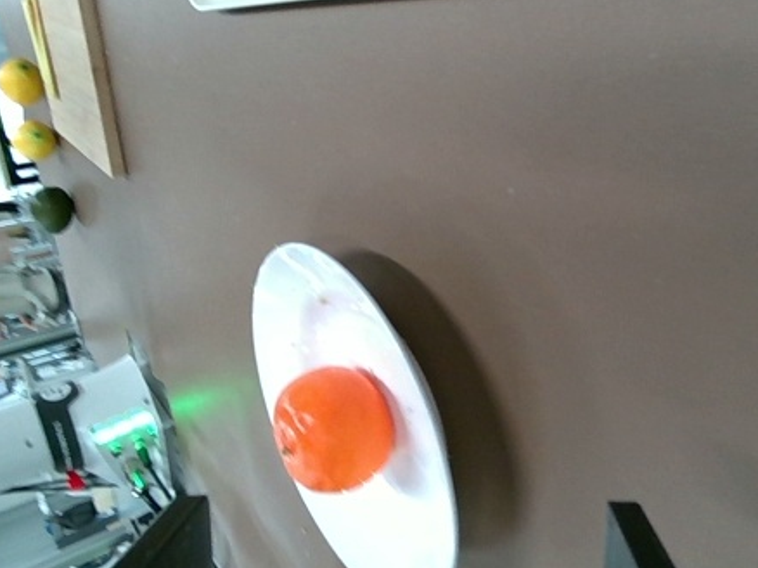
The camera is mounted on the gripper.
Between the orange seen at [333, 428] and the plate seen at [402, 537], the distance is 0.085 m.
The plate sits 0.403 m from the camera.
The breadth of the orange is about 0.069 m.
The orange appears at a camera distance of 0.376 m.
